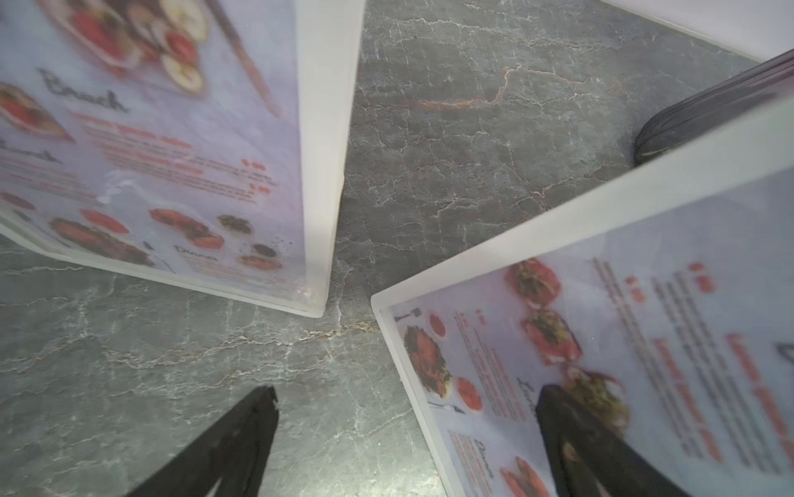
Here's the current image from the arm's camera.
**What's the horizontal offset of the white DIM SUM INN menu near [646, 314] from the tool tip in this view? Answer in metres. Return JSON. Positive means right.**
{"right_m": 0.060}

